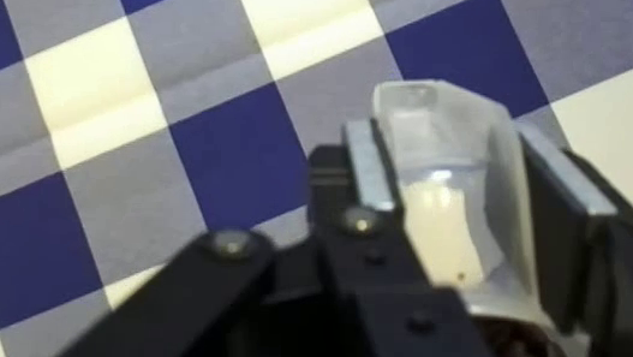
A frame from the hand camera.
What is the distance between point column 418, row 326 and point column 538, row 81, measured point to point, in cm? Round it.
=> 21
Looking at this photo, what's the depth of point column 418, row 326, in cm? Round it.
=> 10
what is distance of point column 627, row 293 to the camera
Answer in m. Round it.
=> 0.11
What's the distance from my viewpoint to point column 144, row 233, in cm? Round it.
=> 31
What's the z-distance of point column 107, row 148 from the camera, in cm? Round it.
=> 31
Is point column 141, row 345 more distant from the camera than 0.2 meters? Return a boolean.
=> False
